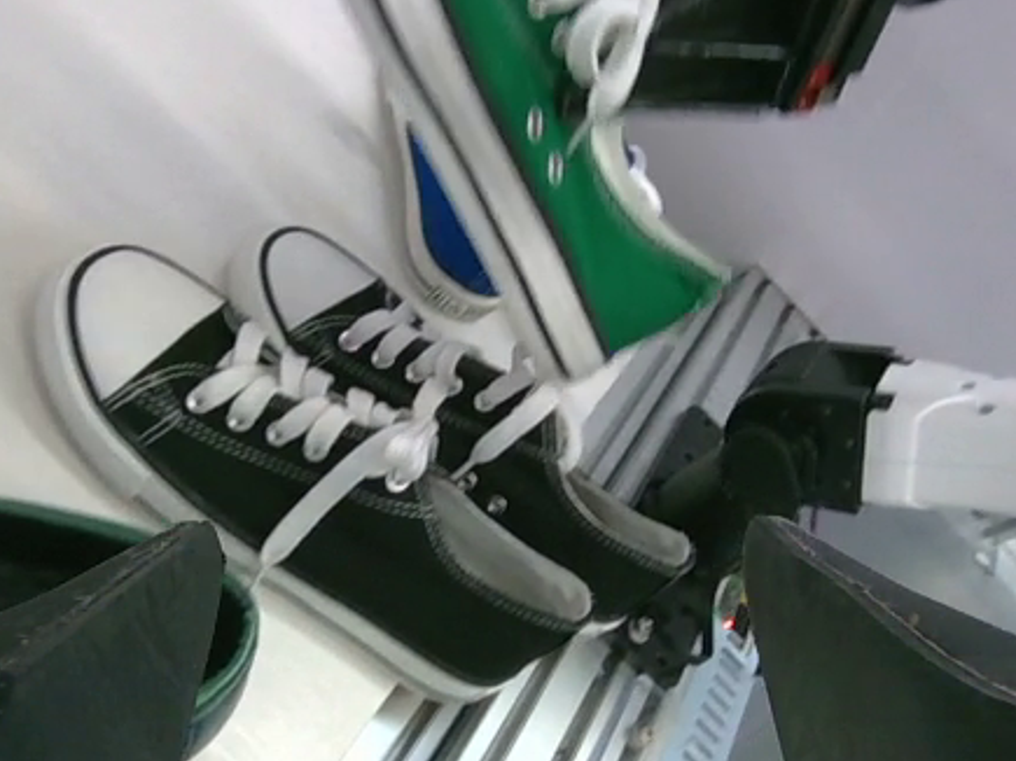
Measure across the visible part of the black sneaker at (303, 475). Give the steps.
Actual span ~ 24.3 cm
Opposite edges: (42, 302), (558, 644)
Span in pixels = sqrt((558 - 42)**2 + (644 - 302)**2) = 619 px
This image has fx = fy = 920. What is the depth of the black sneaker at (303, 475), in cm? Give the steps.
Distance = focal length * actual span / span in pixels = 920 * 24.3 / 619 = 36.1 cm
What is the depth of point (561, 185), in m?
0.296
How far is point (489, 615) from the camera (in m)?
0.366
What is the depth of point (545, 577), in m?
0.373
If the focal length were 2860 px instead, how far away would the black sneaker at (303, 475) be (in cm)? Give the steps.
Distance = focal length * actual span / span in pixels = 2860 * 24.3 / 619 = 112.3 cm
